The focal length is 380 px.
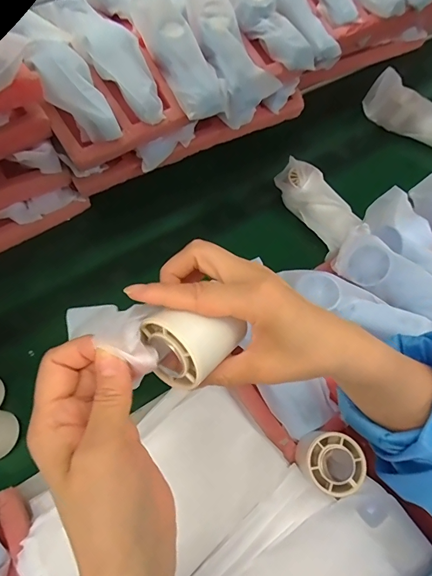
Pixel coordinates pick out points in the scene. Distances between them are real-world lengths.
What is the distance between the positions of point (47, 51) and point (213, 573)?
659 millimetres

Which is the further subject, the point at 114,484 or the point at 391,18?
the point at 391,18

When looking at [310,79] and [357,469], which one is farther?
[310,79]

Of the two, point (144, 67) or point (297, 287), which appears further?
point (144, 67)

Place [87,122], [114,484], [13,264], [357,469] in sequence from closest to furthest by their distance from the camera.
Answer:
[114,484] < [357,469] < [87,122] < [13,264]

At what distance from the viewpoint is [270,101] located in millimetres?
660

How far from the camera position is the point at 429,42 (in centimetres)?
90.0

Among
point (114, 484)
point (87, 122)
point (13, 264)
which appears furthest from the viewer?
point (13, 264)

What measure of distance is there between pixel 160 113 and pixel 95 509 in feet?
1.719

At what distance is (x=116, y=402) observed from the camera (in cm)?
19.9

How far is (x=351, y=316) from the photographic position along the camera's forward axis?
44.5 centimetres

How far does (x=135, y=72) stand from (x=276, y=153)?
0.300 meters

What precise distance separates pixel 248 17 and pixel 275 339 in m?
0.588

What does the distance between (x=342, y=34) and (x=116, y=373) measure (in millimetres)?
760

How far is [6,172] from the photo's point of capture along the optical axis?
1.820 feet

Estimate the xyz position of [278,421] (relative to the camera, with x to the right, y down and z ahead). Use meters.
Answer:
(0.068, 0.144, 0.413)

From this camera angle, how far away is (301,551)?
0.344m

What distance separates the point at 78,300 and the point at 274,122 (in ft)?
1.657

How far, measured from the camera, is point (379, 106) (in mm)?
706

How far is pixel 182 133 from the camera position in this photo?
61.4 cm

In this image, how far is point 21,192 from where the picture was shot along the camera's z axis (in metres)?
0.572

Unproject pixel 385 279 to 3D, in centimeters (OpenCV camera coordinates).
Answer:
(20.6, -1.0, 46.2)

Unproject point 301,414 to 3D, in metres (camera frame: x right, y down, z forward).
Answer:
(0.091, 0.135, 0.407)
